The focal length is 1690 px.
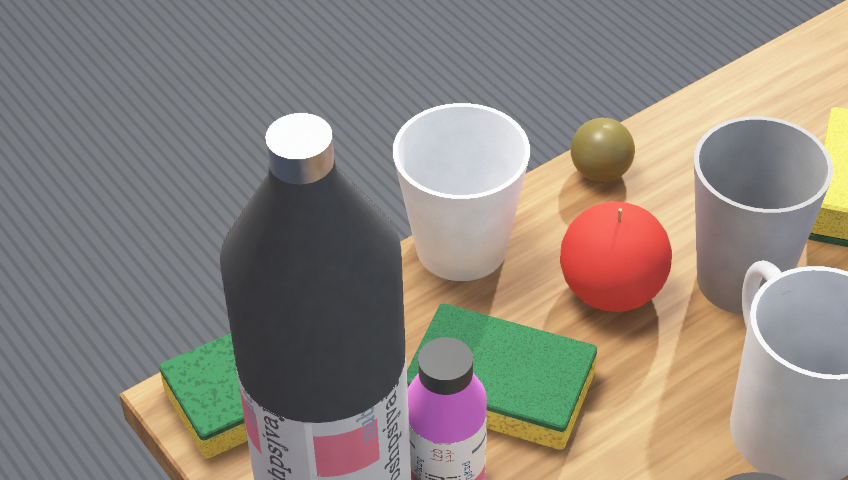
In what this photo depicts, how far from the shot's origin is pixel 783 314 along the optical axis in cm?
100.5

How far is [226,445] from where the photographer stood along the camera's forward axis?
1.02 metres

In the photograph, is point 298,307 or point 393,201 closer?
point 298,307

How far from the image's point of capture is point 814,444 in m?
0.97

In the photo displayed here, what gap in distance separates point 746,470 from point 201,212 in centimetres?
127.1

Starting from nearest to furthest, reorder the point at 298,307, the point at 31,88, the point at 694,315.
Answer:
the point at 298,307
the point at 694,315
the point at 31,88

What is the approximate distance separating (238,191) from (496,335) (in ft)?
3.90

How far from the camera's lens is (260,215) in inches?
30.81

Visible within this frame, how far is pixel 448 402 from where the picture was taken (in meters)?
0.93

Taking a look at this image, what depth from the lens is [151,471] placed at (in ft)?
6.23

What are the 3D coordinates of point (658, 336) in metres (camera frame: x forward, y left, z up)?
(1.080, -0.150, -0.062)

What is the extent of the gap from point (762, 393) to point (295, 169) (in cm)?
34.6

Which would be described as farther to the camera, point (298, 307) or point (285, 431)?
point (285, 431)

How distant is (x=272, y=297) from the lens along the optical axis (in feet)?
2.58

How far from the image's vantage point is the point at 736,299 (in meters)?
1.08

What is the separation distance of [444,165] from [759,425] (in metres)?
0.28

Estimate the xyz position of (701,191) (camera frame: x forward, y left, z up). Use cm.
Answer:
(103.0, -16.9, 3.0)
